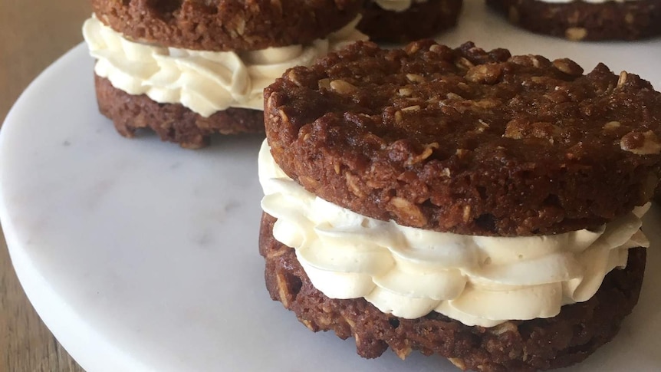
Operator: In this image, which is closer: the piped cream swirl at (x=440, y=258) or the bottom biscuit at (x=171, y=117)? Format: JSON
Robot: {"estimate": "piped cream swirl"}
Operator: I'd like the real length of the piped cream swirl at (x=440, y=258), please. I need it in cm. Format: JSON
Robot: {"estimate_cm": 6.0}
